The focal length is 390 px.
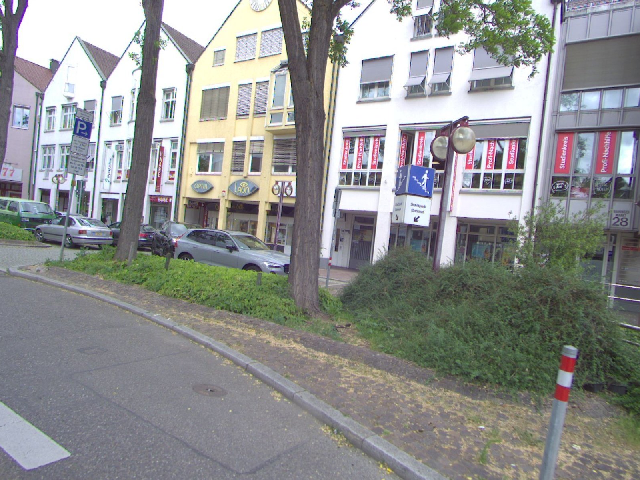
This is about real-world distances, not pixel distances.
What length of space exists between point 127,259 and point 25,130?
40.8 metres

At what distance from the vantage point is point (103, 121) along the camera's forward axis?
32.5 meters

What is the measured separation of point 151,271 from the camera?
365 inches

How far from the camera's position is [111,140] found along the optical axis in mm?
31705

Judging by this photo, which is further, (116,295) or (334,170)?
(334,170)

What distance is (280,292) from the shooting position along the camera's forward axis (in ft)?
24.2

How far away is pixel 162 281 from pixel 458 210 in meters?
13.0

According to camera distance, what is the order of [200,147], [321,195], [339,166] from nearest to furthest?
[321,195], [339,166], [200,147]

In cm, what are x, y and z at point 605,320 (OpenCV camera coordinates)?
(331, 89, 441)

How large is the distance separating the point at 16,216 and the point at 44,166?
21018mm

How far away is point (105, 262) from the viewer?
33.4 feet

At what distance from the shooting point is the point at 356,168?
786 inches

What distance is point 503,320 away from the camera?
4.98m

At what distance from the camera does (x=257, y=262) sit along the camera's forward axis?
11.9 metres

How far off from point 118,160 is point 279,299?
1156 inches

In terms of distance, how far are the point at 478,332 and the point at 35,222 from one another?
23.2 m

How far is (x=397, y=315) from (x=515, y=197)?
11536mm

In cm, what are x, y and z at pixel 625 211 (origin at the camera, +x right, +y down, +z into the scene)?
(1170, -107, 1465)

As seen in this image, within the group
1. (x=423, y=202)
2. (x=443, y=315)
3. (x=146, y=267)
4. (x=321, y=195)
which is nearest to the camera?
(x=443, y=315)

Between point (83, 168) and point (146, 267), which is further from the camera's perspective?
point (83, 168)

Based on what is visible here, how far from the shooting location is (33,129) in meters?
41.1

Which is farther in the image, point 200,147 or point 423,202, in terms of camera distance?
point 200,147

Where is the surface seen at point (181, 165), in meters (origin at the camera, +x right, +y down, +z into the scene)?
(-9.25, -4.79, 26.99)
